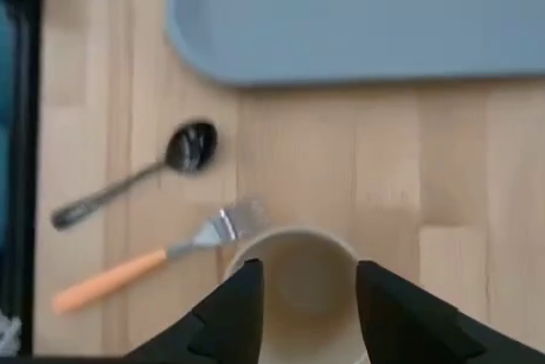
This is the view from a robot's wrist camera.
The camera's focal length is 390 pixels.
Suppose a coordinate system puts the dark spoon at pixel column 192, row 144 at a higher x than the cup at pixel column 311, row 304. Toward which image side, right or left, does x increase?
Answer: left
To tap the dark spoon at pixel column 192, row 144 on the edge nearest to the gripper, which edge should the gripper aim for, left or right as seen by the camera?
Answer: right
